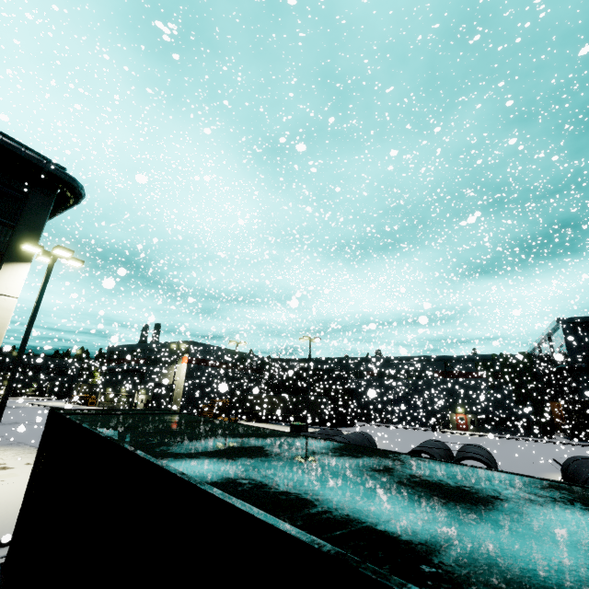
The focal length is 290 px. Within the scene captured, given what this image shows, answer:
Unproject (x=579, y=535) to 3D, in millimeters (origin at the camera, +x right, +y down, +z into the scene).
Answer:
(1079, 911, 1115)

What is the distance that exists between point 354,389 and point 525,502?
54251 millimetres

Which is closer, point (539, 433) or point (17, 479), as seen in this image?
point (17, 479)

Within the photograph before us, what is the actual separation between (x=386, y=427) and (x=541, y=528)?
50.2 meters

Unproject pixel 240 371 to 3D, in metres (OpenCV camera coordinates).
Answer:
(-9.97, 14.23, 54.53)

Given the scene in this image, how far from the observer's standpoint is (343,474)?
181 cm

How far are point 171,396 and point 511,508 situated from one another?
4620 centimetres

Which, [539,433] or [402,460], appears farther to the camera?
[539,433]

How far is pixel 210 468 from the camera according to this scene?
1774 millimetres

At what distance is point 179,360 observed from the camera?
150 ft

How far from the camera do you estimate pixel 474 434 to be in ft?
131

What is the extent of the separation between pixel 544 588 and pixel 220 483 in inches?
50.4

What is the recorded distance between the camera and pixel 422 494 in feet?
4.92

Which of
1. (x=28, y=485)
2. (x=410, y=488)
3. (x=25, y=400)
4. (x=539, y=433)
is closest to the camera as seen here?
(x=410, y=488)

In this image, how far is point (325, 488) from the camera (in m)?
1.52

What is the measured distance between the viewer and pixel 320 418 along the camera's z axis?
38.3m

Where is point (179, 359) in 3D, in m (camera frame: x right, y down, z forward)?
(-17.99, 10.11, 45.88)

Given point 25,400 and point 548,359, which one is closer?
point 548,359

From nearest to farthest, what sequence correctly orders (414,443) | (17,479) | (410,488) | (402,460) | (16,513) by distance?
1. (410,488)
2. (402,460)
3. (16,513)
4. (17,479)
5. (414,443)

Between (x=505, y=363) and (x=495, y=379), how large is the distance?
110 inches

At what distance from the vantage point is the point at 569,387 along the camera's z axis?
42.9 meters

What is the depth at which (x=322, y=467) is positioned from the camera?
6.47ft

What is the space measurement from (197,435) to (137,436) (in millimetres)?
552
